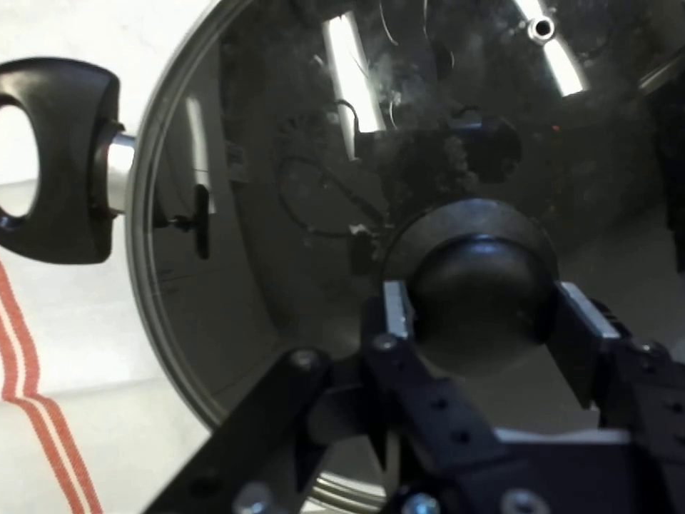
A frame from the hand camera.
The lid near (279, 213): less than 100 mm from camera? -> no
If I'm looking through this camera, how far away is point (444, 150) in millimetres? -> approx. 197 mm
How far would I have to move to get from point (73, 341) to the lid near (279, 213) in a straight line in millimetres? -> approx. 238 mm
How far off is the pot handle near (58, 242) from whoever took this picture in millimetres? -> approx. 236 mm
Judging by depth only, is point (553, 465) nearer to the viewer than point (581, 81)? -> yes
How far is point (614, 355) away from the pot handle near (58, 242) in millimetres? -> approx. 222 mm
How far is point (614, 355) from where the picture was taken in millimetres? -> approx. 119 mm
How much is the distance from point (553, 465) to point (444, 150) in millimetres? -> approx. 133 mm
